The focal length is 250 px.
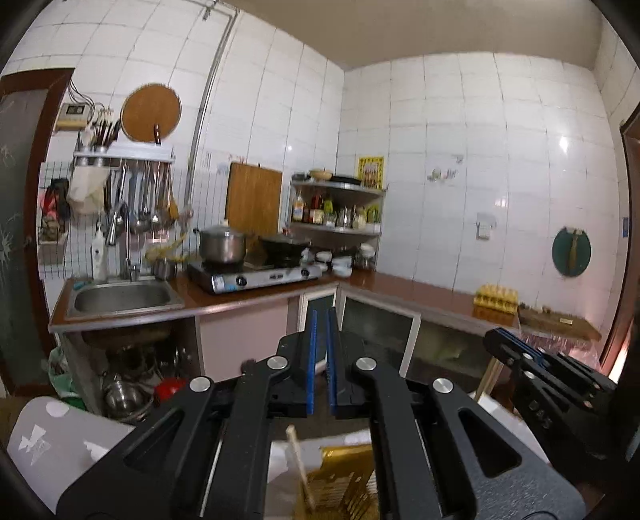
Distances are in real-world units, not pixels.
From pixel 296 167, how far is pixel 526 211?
1752 mm

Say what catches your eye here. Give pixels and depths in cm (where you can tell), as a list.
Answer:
- L-shaped brown counter (400, 285)
- steel sink (120, 297): 77.3 cm
- yellow egg tray (495, 301): 116.7 cm
- gas stove (256, 274): 115.3 cm
- bottle shelf (335, 212): 196.7 cm
- wooden stick (299, 463)

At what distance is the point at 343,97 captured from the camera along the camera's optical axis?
2.132 m

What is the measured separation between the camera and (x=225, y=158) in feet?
4.627

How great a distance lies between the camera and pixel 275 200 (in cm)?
175.5

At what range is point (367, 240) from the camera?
2.029 metres

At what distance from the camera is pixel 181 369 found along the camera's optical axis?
106.7 cm

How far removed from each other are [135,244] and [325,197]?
142.9cm

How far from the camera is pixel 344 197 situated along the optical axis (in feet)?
6.567

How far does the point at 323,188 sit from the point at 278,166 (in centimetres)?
38.4

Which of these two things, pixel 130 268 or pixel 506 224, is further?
pixel 506 224

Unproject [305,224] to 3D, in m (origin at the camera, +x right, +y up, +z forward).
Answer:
(-0.108, 0.228, 1.841)

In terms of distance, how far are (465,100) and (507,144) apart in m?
0.479

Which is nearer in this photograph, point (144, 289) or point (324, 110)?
point (144, 289)

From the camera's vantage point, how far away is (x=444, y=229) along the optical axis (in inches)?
64.10

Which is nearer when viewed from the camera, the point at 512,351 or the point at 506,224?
the point at 512,351

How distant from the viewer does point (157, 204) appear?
3.640ft

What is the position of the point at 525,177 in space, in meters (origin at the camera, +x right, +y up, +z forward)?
(1.397, 0.525, 1.185)
